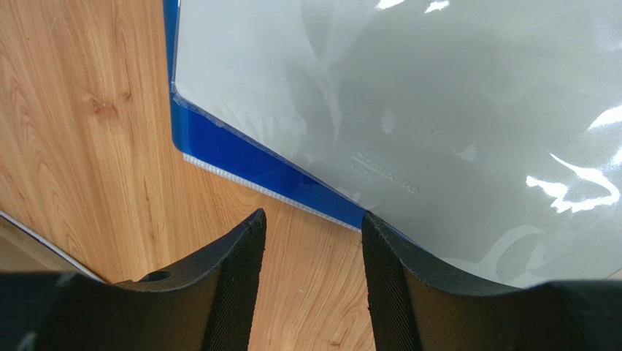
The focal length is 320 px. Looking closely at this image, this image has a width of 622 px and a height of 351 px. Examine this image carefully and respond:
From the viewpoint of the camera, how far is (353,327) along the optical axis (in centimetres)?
19.7

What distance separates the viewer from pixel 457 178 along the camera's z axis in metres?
0.125

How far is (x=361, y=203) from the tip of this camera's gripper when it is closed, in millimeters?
24

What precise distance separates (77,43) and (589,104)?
0.258 metres

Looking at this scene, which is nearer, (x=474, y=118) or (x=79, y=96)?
(x=474, y=118)

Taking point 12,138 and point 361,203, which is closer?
point 361,203

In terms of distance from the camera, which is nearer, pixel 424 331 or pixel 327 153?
pixel 424 331

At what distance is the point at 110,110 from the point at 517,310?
0.785 ft

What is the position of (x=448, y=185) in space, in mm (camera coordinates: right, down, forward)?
(54, 3, 128)

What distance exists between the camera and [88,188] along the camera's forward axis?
0.261 m

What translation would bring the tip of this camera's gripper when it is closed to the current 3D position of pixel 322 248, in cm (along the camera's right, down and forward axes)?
(0.5, 2.1, 3.0)

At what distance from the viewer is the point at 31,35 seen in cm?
20.7

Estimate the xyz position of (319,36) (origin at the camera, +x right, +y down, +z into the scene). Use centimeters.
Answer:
(0.1, -5.7, 12.6)

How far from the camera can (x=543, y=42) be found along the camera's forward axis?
9.7cm

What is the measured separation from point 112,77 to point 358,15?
0.523 ft

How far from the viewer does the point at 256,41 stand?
0.450 ft

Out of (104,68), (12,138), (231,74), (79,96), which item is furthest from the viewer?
(12,138)

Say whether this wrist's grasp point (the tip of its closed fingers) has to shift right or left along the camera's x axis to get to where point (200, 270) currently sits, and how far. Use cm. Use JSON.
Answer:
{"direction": "left", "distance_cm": 2.8}

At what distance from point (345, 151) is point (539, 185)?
0.248ft

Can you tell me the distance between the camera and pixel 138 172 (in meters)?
0.222

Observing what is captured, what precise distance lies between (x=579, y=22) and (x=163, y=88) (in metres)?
0.185

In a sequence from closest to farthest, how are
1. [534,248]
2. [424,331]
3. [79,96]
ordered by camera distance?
[424,331] < [534,248] < [79,96]

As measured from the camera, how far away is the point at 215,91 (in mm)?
158

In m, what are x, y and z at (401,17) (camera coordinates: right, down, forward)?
(0.030, -0.057, 0.110)

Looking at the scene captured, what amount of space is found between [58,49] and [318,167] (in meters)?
0.192

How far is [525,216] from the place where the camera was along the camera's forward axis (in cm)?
12.2

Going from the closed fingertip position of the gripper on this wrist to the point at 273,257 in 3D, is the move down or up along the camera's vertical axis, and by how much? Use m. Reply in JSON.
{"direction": "down", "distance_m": 0.031}
